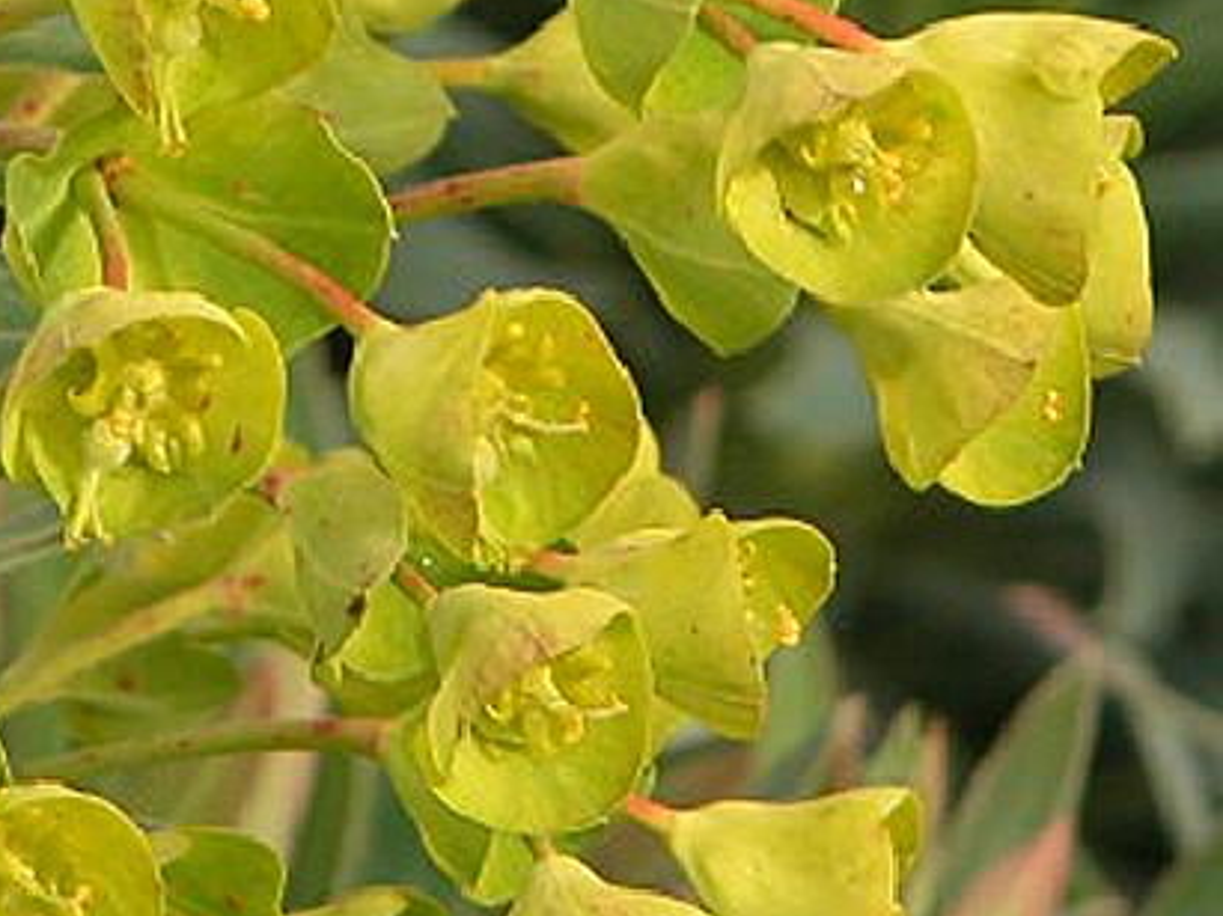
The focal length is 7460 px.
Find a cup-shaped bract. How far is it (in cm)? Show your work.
Location: (141, 408)
Edges: (4, 447), (281, 370)
Apparent span = √((281 - 4)² + (447 - 370)²) = 288 px
Physical span ≈ 1.6 cm
Depth = focal length · physical span / apparent span = 7460 · 1.6 / 288 = 41.4 cm
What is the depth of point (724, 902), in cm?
45.0
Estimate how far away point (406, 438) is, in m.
0.424
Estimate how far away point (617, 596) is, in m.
0.433
